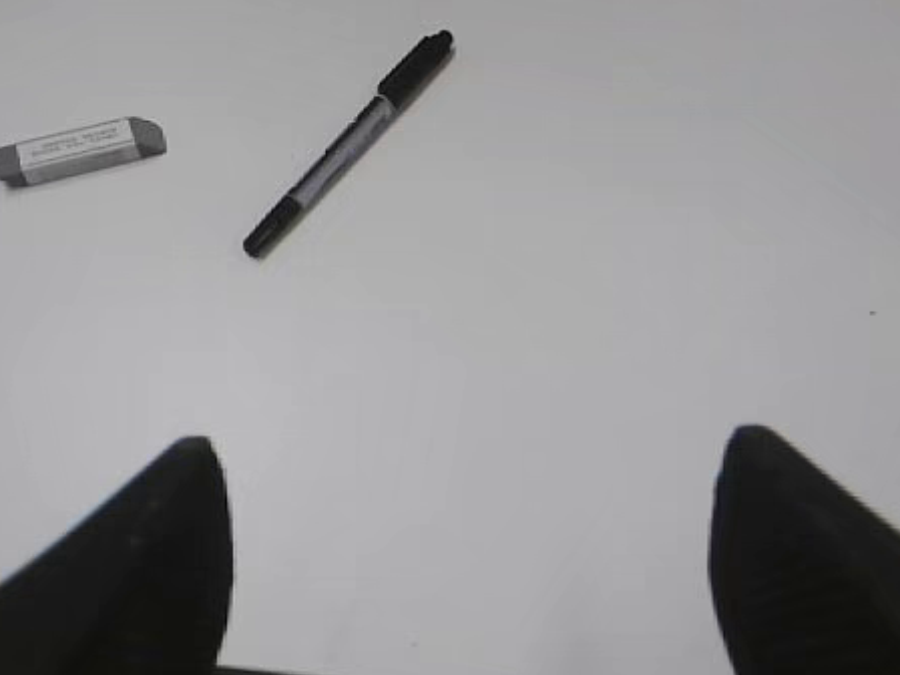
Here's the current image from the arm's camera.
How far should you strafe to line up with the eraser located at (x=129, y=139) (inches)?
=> Just about 5.3 inches to the left.
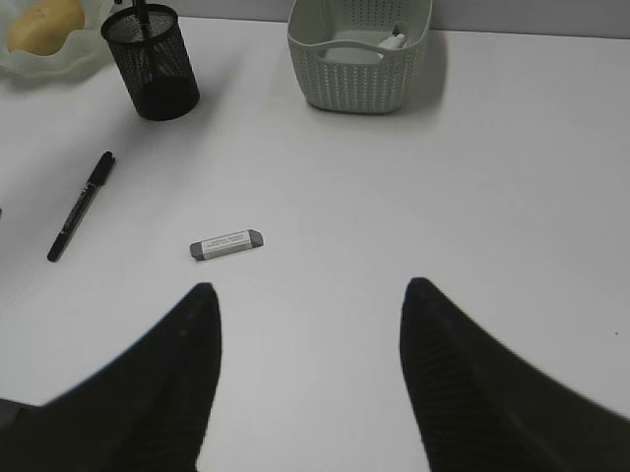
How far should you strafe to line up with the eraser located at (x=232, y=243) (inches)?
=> Just about 2.6 inches to the left.
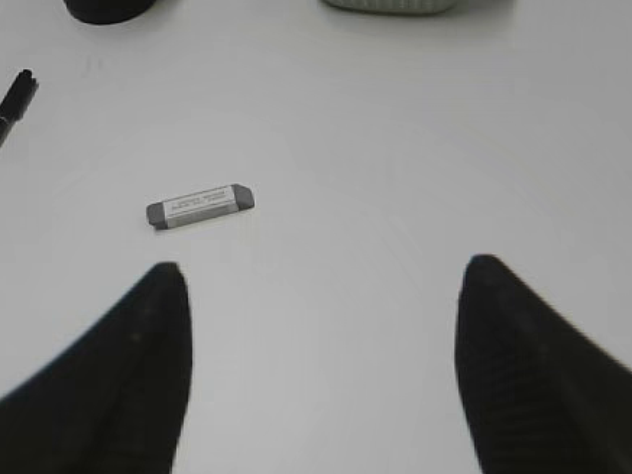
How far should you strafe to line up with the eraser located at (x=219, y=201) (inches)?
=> Just about 2.4 inches to the left.
